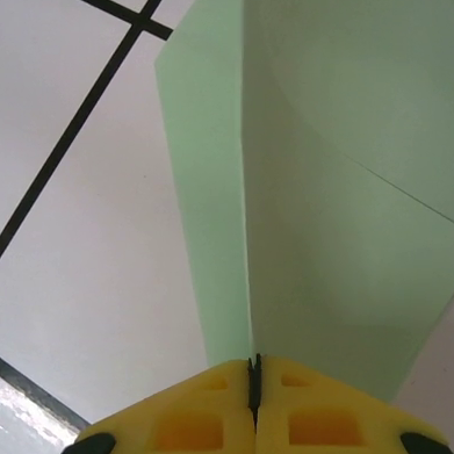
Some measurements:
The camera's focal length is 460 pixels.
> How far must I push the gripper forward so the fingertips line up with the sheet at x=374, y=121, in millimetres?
I'd say 46 mm.
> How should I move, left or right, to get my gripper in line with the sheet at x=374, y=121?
Right for the sheet at x=374, y=121.
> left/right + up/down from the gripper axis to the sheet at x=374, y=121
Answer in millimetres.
You'd move 30 mm to the right and 42 mm up.
